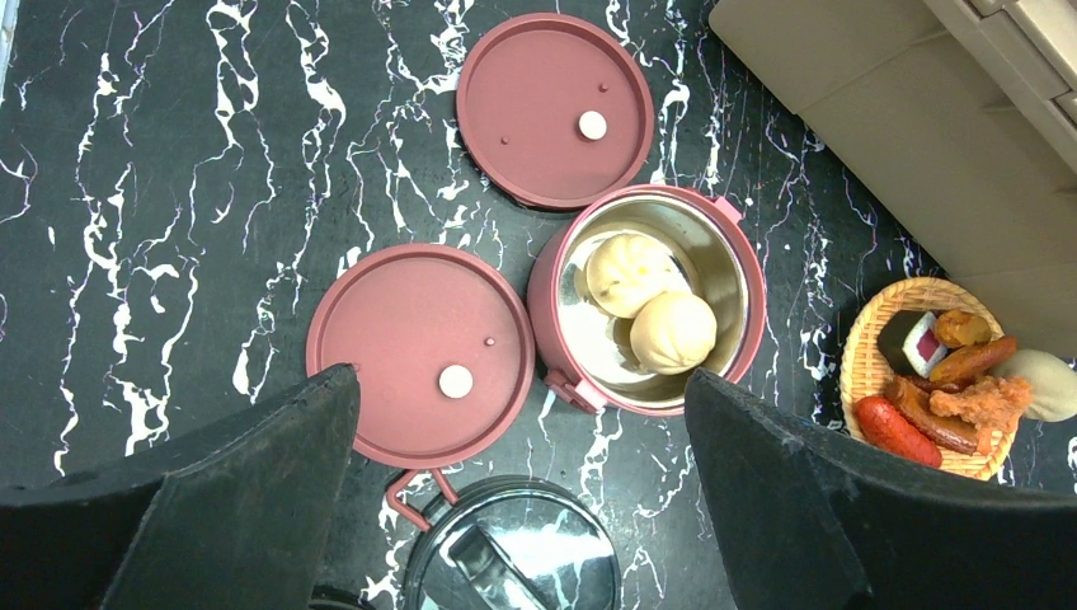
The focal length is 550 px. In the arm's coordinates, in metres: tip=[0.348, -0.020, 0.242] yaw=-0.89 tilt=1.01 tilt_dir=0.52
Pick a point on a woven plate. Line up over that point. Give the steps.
Woven plate: at (921, 292)
Where the gripper would land: (437, 372)
Error right in the image ≈ 0.388 m
Error up in the image ≈ 0.066 m
Image right, in the arm's axes = (cos(yaw), sin(yaw)) = (cos(-0.89), sin(-0.89)) = (0.629, -0.777)
Image up, in the arm's axes = (-sin(yaw), cos(yaw)) = (0.777, 0.629)
Move = error right * image right + error up * image up = 0.388 * (0.629, -0.777) + 0.066 * (0.777, 0.629) = (0.295, -0.260) m
Target = tip + move = (0.348, -0.020) + (0.295, -0.260) = (0.643, -0.280) m
Distance to move = sqrt(0.295^2 + (-0.260)^2) = 0.393 m
Lined up before moving (within 0.02 m)? 0.393 >= 0.02, so no
